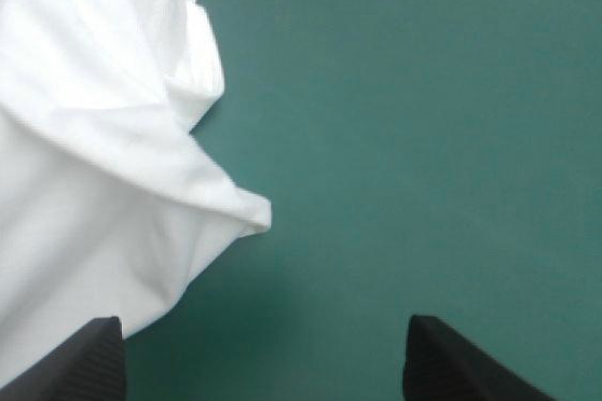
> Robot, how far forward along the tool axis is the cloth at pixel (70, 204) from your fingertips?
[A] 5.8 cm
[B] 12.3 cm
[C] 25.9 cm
A
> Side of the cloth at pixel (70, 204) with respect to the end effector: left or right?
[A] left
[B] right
A
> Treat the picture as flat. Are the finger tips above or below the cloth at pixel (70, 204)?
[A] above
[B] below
B
